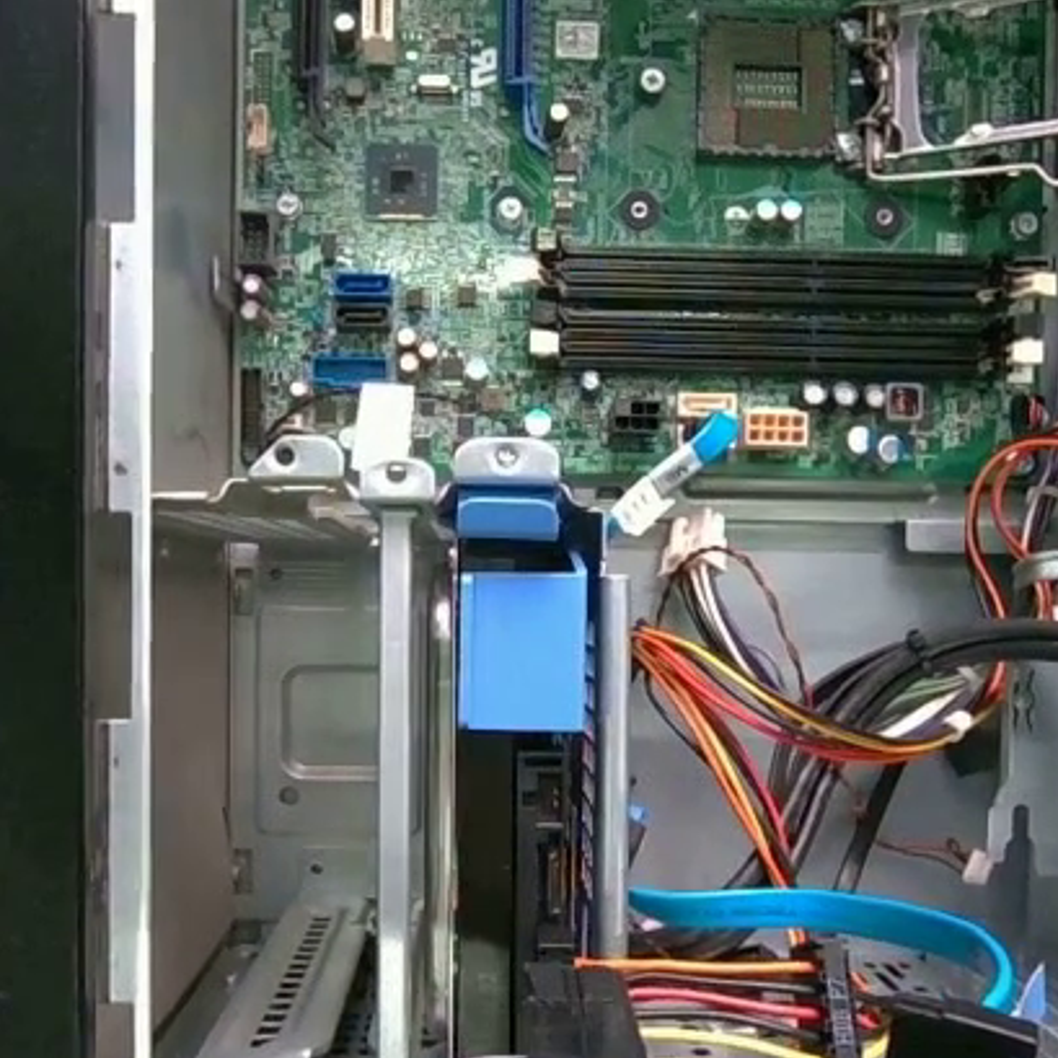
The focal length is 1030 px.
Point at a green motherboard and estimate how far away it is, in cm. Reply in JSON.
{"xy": [632, 135], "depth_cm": 30.9}
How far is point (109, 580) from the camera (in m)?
0.16
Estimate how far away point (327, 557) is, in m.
0.32
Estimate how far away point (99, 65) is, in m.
0.15
